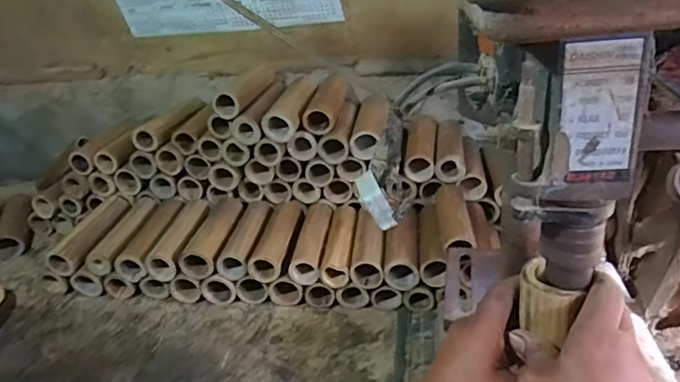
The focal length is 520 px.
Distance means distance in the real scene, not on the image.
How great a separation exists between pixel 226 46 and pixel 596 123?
91.2cm

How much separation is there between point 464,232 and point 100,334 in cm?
60.7

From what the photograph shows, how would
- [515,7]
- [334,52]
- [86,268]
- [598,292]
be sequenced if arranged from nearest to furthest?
[515,7]
[598,292]
[86,268]
[334,52]

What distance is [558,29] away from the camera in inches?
9.66

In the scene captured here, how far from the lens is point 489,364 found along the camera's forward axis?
0.387 m

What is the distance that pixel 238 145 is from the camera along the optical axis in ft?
3.095

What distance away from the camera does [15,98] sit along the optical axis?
46.96 inches

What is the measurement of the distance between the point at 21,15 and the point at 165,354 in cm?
86.3

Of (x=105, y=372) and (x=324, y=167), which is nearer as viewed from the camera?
(x=105, y=372)

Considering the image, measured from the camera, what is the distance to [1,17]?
115.2 cm

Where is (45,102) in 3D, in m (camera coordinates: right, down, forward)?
(-0.662, -0.202, 1.170)

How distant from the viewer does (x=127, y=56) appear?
1161 millimetres

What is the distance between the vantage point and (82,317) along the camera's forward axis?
35.76 inches

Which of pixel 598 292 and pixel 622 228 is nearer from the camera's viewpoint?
pixel 598 292

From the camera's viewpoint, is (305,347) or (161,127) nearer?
(305,347)

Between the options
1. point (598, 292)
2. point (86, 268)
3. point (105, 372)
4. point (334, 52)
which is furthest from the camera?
point (334, 52)

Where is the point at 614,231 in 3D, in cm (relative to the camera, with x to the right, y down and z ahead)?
(47.0, 6.8, 89.5)

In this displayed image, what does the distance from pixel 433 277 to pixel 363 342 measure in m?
0.146

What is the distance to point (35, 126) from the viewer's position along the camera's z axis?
125.2cm

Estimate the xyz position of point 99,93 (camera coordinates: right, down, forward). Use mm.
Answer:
(-550, -225, 1186)

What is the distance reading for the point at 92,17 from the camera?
110.4 cm

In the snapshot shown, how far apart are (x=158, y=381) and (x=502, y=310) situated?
569 millimetres

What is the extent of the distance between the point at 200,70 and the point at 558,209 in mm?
954
